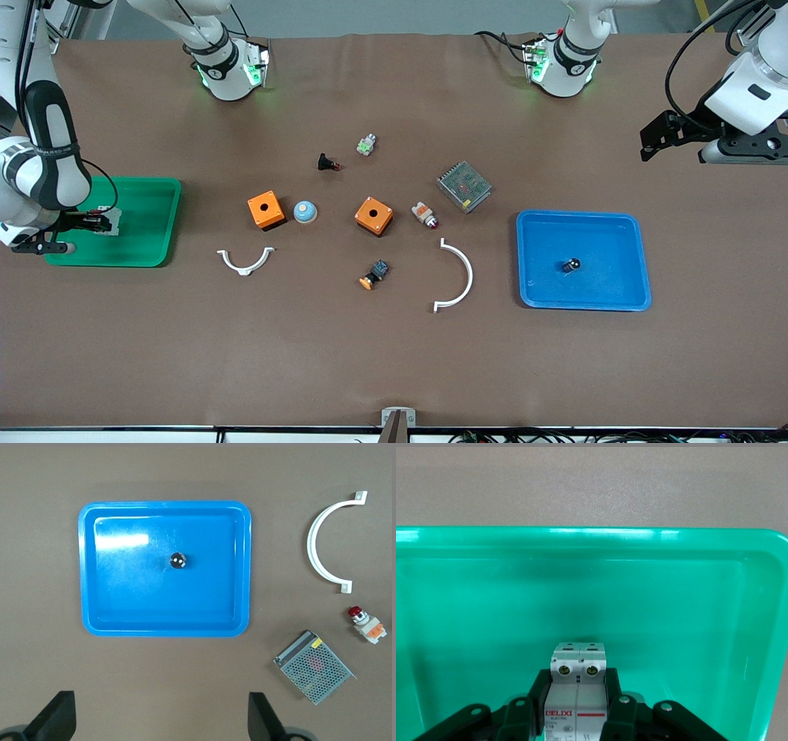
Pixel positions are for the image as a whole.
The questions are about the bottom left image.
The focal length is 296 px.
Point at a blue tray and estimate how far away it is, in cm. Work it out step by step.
Location: (91, 571)
Endpoints: (80, 569), (250, 569)
Apparent size = 250 − 80 = 170 px
Physical size ≈ 33.5 cm
Distance = focal length × physical size ÷ apparent size = 296 × 33.5 ÷ 170 = 58.3 cm
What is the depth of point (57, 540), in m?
0.602
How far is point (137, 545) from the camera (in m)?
0.599
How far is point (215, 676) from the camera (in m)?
0.634
